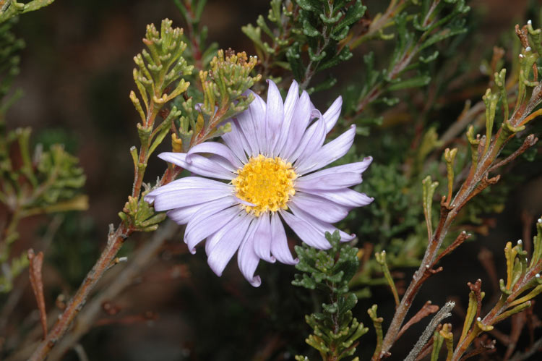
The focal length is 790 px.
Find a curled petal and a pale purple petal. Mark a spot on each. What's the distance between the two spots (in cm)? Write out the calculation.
Curled petal: at (198, 165), depth ~ 12.6 cm
Pale purple petal: at (188, 185), depth ~ 12.6 cm
Gap in the image plane ~ 0.4 cm
Depth gap = 12.6 - 12.6 = 0.0 cm
Distance = sqrt(gap in the image plane**2 + depth gap**2) = sqrt(0.4**2 + 0.0**2) = 0.4 cm
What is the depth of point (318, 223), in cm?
12.7
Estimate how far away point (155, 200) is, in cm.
12.1
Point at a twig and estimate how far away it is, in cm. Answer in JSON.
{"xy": [37, 285], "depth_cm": 13.4}
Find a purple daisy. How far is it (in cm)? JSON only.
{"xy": [264, 183], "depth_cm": 13.9}
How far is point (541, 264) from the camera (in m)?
0.122
